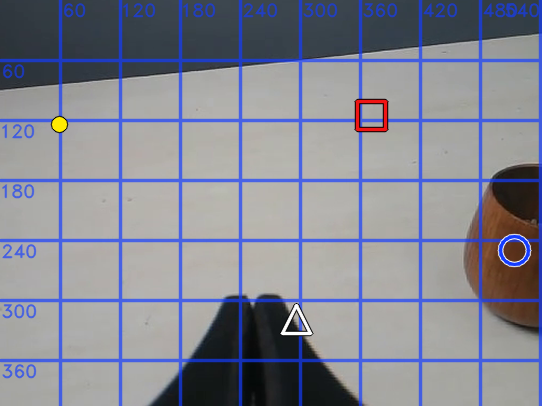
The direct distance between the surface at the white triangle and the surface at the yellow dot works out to 362 mm.
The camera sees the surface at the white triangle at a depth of 332 mm.
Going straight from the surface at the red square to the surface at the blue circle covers 286 mm.
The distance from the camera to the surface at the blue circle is 288 mm.
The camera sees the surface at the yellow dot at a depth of 553 mm.
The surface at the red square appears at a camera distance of 548 mm.
